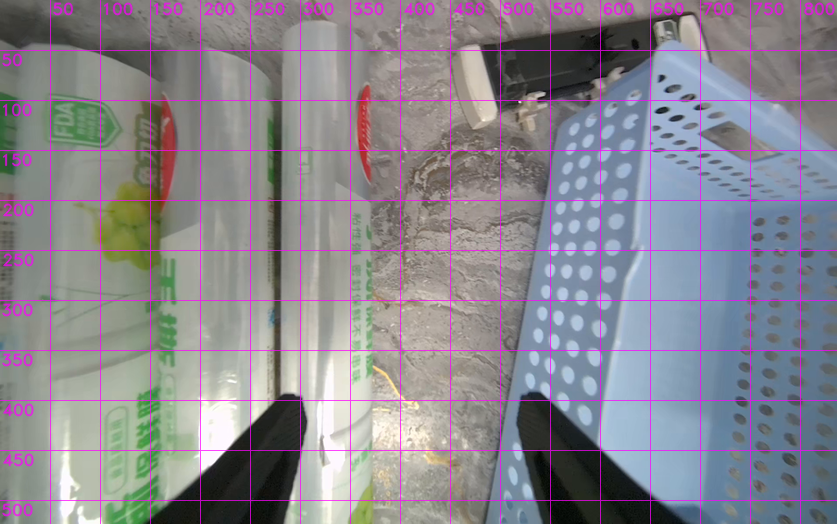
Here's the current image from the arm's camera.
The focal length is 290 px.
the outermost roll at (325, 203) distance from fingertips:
9.5 centimeters
